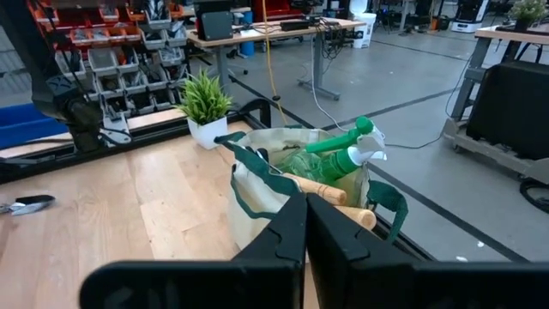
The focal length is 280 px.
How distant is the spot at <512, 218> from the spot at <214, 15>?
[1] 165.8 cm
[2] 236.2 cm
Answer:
2
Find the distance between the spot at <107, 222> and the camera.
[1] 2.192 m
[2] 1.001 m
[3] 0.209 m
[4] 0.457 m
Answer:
4
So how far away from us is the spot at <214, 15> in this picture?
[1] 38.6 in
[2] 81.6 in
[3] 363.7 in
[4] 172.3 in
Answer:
2
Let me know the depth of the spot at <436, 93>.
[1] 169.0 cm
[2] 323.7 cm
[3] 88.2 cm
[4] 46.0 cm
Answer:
2
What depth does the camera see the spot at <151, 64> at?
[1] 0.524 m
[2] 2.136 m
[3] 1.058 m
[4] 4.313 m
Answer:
2
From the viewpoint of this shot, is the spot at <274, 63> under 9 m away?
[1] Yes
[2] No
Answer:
1
